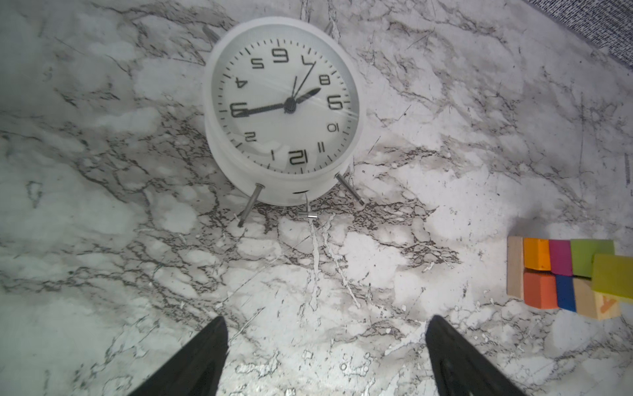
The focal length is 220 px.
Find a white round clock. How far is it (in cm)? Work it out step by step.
Pixel: (284, 110)
Opposite edges: (205, 117), (363, 105)
Span in pixels = sqrt((363 - 205)^2 + (117 - 105)^2) = 158 px
Real span: about 9.7 cm
Distance = focal length * real span / span in pixels = 220 * 9.7 / 158 = 13.5 cm
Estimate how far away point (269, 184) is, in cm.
13.9
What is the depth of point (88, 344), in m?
0.14
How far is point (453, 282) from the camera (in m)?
0.22
